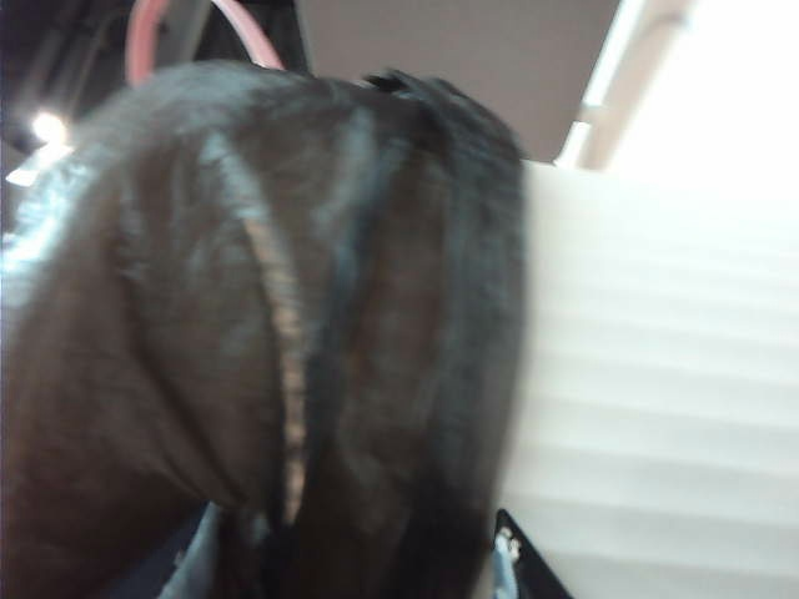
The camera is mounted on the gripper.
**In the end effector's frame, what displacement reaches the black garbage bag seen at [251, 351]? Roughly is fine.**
2 cm to the left / 2 cm up / 2 cm forward.

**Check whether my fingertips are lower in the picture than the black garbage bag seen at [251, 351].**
Yes.

